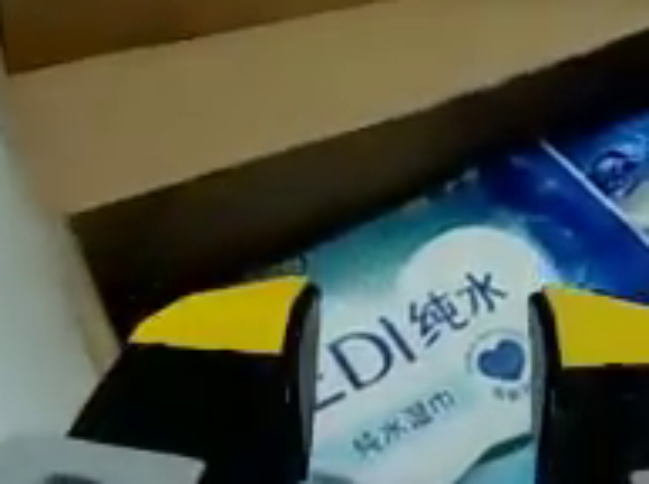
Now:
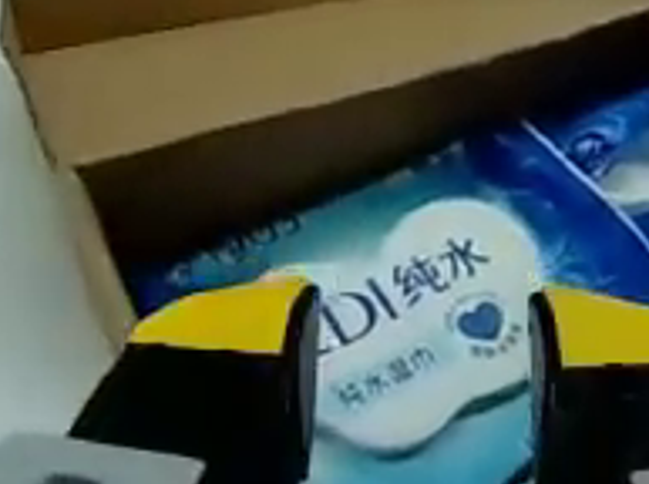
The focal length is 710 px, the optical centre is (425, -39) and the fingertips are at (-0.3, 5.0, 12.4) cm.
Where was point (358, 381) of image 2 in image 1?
[374, 429]
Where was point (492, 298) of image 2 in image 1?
[512, 335]
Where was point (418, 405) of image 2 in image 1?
[438, 451]
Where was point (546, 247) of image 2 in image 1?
[566, 274]
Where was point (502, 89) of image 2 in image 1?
[520, 109]
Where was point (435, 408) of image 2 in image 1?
[456, 454]
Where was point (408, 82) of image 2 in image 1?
[422, 108]
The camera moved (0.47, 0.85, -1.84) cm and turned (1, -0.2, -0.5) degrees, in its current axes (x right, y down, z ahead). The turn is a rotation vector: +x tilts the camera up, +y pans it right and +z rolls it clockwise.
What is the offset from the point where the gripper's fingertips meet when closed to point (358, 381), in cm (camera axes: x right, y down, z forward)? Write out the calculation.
In image 1: (374, 429)
Lens distortion: too large to triangulate
Depth by eye ~ 18.2 cm
Right of the camera ~ -2.0 cm
Down from the camera ~ 12.3 cm
From the fingertips = (right, down, depth) - fingertips = (-2.0, 12.3, 18.2) - (-0.3, 5.0, 12.4) = (-1.7, 7.3, 5.8) cm
If I closed now, would that point be between the fingertips? no
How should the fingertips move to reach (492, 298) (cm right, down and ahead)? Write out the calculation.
In image 1: (512, 335)
Lens distortion: too large to triangulate
Depth by eye ~ 21.4 cm
Right of the camera ~ 2.2 cm
Down from the camera ~ 11.1 cm
From the fingertips = (right, down, depth) - fingertips = (2.2, 11.1, 21.4) - (-0.3, 5.0, 12.4) = (2.5, 6.1, 9.0) cm
If I closed now, would that point be between the fingertips? no
